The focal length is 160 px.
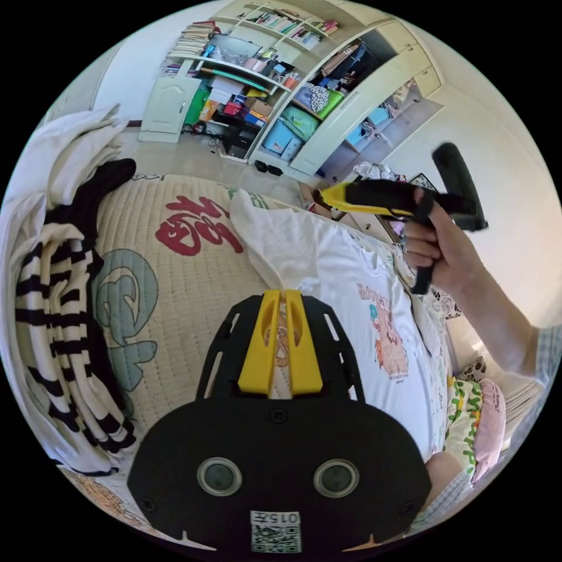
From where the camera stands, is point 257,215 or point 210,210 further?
point 257,215

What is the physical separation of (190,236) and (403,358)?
1.818 feet

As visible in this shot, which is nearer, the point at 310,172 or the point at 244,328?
the point at 244,328

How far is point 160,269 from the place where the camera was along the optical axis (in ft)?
0.51

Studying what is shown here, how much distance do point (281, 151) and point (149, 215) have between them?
87.11 inches

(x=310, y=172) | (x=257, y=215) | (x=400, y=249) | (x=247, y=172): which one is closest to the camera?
(x=257, y=215)

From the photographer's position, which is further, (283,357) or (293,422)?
(283,357)

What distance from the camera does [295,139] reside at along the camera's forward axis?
1.52 metres

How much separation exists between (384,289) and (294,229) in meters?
0.39

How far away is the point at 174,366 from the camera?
0.12m

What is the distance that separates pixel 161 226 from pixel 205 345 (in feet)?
0.54

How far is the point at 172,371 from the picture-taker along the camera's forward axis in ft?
0.39

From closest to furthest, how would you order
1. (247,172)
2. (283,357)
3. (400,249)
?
(283,357), (400,249), (247,172)

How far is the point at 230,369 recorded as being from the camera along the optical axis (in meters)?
0.07

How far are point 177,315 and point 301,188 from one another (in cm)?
177.5

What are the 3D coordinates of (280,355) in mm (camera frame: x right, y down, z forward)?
(-2, 81, 182)

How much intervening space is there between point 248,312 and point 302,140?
7.655 feet

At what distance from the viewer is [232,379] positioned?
0.06 metres

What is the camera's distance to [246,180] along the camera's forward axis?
4.571ft

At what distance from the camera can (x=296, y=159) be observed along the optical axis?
1702 millimetres

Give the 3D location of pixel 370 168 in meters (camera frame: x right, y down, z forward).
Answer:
(0.914, -1.215, 1.295)

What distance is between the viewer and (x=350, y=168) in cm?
188.6

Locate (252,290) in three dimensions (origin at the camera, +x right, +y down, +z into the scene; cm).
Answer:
(-4.0, 0.6, 21.1)
